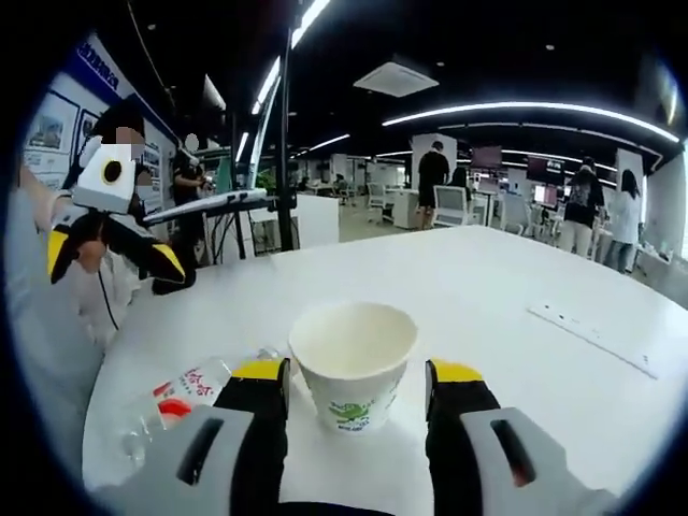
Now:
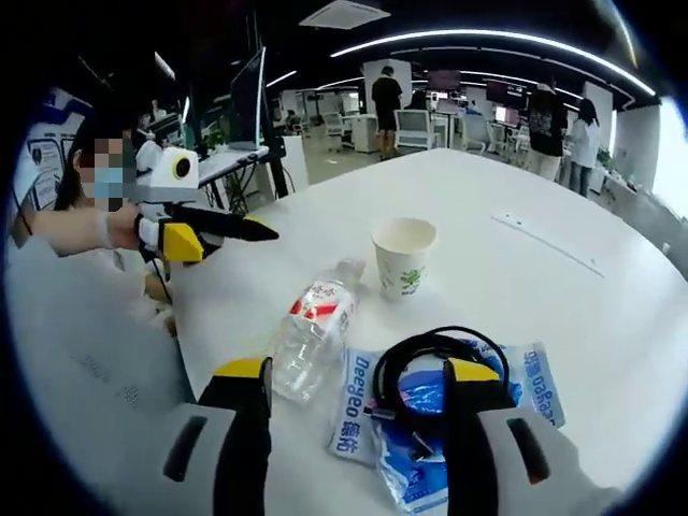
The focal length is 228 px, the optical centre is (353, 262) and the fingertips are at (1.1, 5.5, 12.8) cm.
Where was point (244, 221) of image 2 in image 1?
[152, 249]
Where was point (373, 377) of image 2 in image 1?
out of view
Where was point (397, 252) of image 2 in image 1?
[320, 373]
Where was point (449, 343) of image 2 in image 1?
out of view
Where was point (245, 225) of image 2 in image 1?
[151, 253]
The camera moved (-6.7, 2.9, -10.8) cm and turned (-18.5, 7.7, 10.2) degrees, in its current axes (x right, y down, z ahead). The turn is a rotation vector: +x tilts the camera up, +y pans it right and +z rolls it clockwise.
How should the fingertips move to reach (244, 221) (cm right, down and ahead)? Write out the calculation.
In image 1: (152, 249)
Lens distortion: too large to triangulate
Depth ≈ 23.3 cm
Right of the camera ≈ -12.3 cm
Down from the camera ≈ -4.6 cm
From the fingertips = (right, down, depth) − fingertips = (-12.3, -4.6, 23.3) − (1.1, 5.5, 12.8) = (-13.4, -10.1, 10.5) cm
Between the fingers? no
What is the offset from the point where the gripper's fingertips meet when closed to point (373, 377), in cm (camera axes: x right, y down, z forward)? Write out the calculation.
In image 1: out of view, so can't triangulate
Depth ≈ 18.2 cm
Right of the camera ≈ 1.8 cm
Down from the camera ≈ 10.1 cm
From the fingertips = (right, down, depth) − fingertips = (1.8, 10.1, 18.2) − (1.1, 5.5, 12.8) = (0.7, 4.6, 5.4) cm
Between the fingers? no
